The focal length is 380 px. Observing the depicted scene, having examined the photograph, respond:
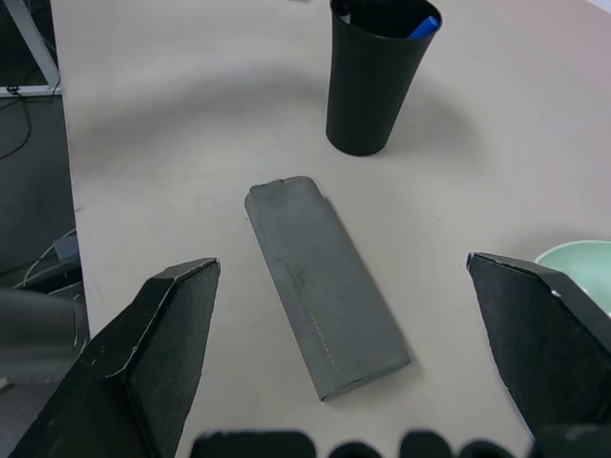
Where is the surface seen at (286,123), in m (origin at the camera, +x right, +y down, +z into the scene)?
(-0.012, -0.101, 0.359)

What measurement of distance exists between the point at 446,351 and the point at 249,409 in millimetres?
129

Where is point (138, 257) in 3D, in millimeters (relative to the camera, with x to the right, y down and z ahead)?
(-114, 20, 267)

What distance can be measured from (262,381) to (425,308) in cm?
11.9

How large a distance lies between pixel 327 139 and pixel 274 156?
0.178 ft

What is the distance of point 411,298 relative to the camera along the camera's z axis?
26.2cm

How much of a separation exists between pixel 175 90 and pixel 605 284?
40.2cm

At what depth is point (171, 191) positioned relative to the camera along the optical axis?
0.996ft

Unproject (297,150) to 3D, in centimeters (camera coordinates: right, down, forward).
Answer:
(-0.2, -7.1, 33.9)

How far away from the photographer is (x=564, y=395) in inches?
2.65

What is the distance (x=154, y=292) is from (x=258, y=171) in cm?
25.4

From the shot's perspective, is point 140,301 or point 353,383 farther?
point 353,383

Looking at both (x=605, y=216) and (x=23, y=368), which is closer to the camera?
(x=605, y=216)

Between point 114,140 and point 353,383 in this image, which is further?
point 114,140

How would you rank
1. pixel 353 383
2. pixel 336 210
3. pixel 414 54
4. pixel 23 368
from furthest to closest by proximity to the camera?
pixel 23 368, pixel 336 210, pixel 414 54, pixel 353 383

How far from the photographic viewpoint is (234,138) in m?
0.342

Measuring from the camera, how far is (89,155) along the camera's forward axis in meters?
0.321

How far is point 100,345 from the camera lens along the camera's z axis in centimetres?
6.3

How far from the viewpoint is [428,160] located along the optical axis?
13.45 inches

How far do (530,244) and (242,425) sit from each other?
0.826 ft

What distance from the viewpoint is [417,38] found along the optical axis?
9.70 inches

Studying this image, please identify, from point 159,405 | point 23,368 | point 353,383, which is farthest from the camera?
point 23,368

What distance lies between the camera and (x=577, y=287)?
7.4cm
